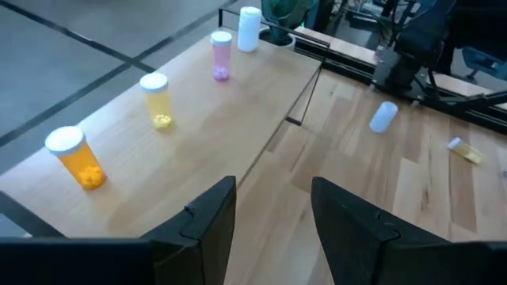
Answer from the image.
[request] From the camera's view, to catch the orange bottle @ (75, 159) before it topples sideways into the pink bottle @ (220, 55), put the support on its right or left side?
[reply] right
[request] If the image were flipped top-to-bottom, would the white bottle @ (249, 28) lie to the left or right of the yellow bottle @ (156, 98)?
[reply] right
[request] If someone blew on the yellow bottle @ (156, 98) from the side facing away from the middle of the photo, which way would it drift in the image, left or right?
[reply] right
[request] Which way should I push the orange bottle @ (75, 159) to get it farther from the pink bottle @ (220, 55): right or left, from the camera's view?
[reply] left
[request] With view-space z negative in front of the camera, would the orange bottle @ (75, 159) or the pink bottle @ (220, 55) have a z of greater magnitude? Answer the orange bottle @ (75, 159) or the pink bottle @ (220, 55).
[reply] the pink bottle
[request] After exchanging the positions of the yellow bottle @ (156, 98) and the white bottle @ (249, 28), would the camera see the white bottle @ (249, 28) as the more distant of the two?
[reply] no
